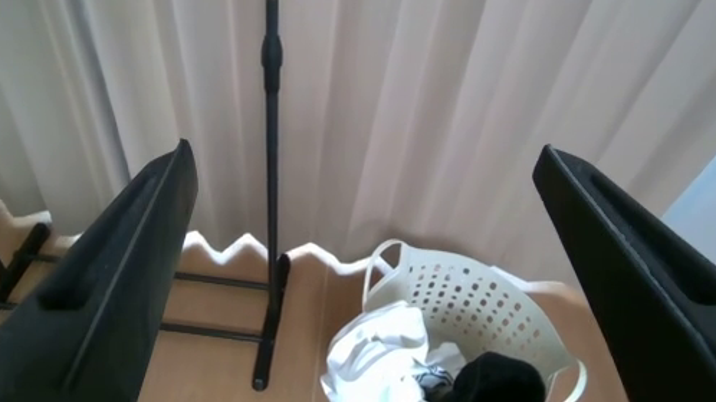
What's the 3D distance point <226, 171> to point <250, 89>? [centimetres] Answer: 26.4 centimetres.
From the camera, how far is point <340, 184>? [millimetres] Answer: 1249 millimetres.
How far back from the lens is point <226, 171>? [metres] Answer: 1.224 metres.
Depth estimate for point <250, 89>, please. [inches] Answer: 41.6 inches.
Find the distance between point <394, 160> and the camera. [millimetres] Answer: 1186 millimetres.
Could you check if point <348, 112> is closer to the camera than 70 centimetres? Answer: No.
